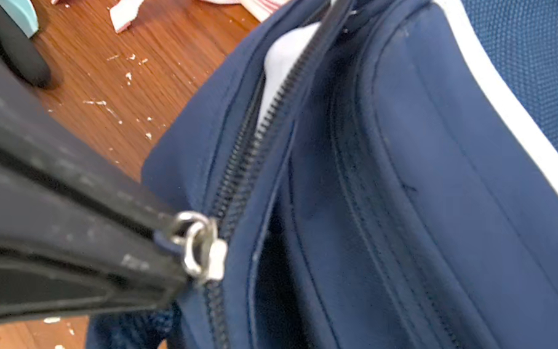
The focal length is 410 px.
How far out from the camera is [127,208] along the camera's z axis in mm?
77

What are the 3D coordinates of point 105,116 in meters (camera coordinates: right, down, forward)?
(-0.137, -0.042, 0.311)

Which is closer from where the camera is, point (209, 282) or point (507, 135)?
point (209, 282)

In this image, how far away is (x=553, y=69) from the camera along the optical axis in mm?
157

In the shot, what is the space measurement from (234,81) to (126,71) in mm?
257

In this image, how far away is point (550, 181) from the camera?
0.141 meters

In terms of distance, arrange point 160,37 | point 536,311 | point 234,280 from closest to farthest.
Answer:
point 234,280 → point 536,311 → point 160,37

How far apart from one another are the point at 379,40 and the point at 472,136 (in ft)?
0.135

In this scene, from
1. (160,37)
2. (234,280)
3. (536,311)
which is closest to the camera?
(234,280)

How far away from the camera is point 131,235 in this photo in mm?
79

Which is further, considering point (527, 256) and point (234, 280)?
point (527, 256)

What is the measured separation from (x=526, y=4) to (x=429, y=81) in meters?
0.052

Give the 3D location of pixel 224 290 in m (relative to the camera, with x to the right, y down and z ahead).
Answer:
(-0.012, 0.023, 0.085)

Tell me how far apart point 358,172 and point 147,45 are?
10.87 inches

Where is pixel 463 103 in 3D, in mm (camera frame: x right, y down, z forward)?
(58, -21, 144)

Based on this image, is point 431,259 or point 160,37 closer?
point 431,259

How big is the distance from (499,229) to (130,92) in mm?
277

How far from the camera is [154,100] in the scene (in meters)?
0.323

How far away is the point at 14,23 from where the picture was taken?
12.32 inches

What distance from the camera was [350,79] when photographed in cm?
14.2

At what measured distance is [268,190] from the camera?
0.318 ft

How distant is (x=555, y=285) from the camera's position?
0.424ft

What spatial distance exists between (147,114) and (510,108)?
24.6 centimetres
